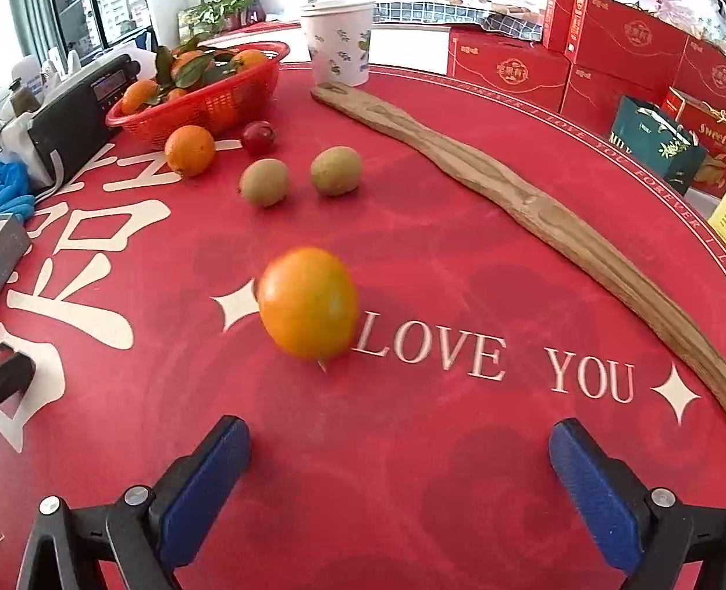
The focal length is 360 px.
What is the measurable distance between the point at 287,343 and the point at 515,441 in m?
0.082

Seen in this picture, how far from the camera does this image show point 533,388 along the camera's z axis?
115 mm

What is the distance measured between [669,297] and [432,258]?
0.126m

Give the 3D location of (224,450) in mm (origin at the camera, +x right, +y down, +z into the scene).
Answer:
(-41, 44, 92)

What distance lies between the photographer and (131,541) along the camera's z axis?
49mm

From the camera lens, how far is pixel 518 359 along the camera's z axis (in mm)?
123

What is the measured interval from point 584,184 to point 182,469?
246mm

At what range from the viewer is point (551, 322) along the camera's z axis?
5.14 inches

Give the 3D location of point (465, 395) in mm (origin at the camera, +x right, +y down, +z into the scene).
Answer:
(35, 35, 116)

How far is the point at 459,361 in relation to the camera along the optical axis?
12.4 cm

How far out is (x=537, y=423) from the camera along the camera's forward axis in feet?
0.350

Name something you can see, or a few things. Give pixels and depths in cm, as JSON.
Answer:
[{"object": "orange", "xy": [308, 304], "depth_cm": 11.0}, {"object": "dark red fruit", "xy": [258, 136], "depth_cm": 21.3}, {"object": "long wooden back scratcher", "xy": [558, 228], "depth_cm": 15.2}, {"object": "paper cup", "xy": [340, 45], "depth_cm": 25.5}]

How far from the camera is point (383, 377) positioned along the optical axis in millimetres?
124

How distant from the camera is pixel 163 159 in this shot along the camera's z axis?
0.247 metres

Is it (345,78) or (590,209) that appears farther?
(345,78)

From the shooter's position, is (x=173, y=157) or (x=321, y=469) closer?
(x=321, y=469)

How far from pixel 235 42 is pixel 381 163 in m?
1.669

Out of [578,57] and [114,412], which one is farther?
[578,57]
